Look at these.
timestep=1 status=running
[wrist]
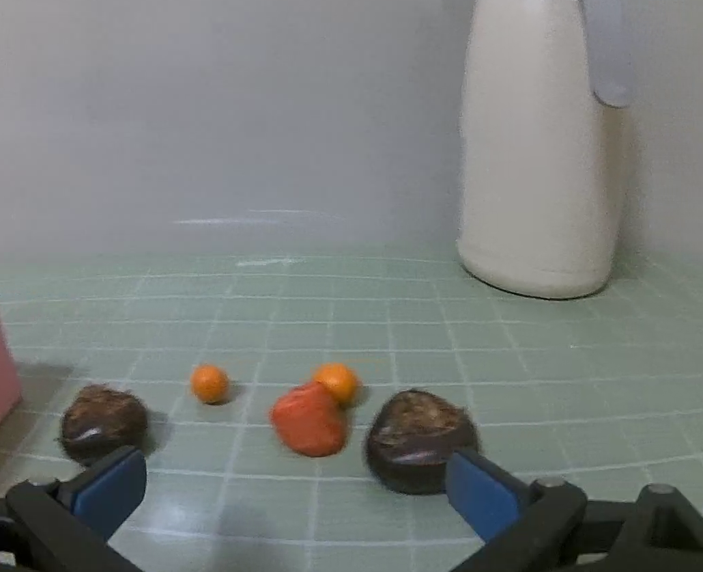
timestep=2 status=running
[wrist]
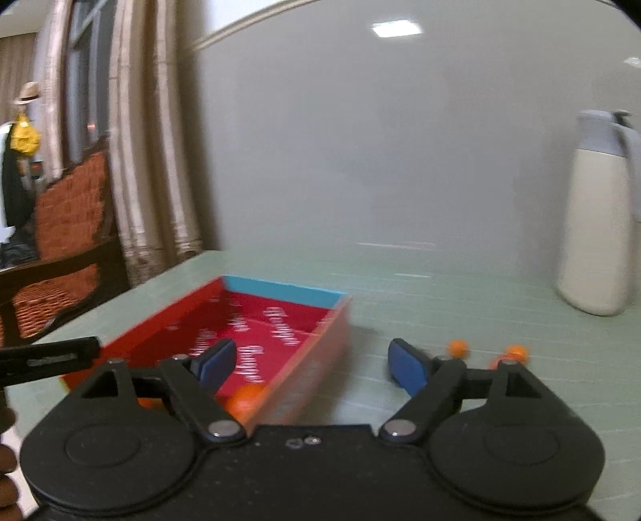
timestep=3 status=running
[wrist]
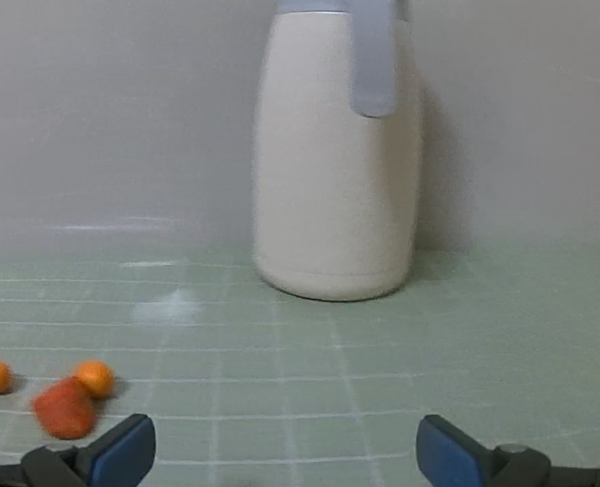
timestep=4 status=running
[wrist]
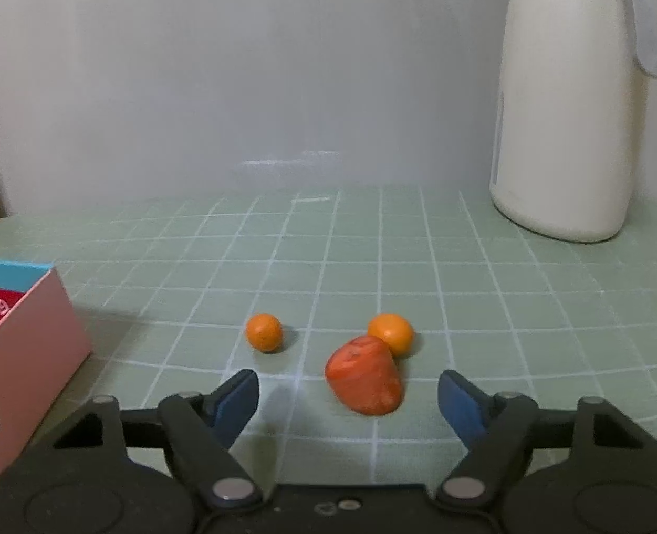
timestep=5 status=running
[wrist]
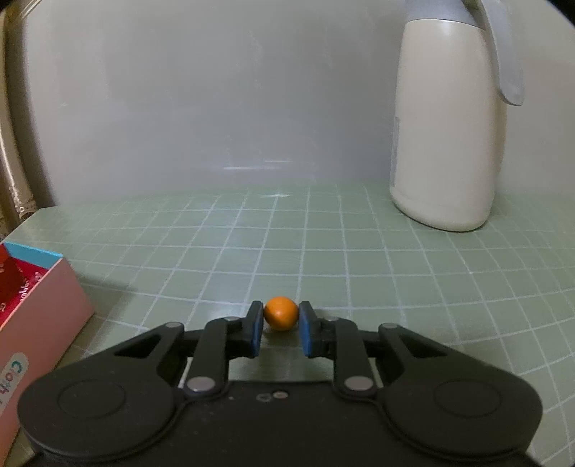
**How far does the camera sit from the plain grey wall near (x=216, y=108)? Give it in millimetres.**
approximately 331 millimeters

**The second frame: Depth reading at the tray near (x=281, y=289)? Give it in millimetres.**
approximately 320 millimeters

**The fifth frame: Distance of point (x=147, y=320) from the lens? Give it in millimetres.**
approximately 172 millimeters

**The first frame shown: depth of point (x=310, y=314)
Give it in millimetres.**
approximately 324 millimeters

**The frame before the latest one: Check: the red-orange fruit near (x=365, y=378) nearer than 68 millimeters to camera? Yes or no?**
no

